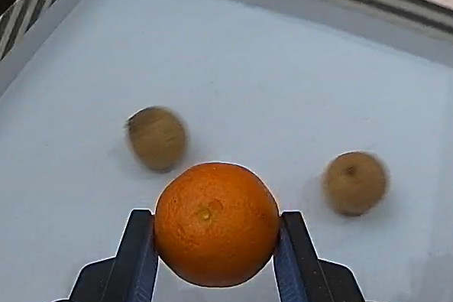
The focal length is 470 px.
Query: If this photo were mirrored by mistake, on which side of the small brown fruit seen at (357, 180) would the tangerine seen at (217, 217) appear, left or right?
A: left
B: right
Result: B
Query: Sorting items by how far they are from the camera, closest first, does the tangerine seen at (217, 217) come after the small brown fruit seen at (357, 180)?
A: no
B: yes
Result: A
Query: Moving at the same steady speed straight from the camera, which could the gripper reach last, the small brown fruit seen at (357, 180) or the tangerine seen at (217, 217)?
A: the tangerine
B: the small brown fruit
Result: B
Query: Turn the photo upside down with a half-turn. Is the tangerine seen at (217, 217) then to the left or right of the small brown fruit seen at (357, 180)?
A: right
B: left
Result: A
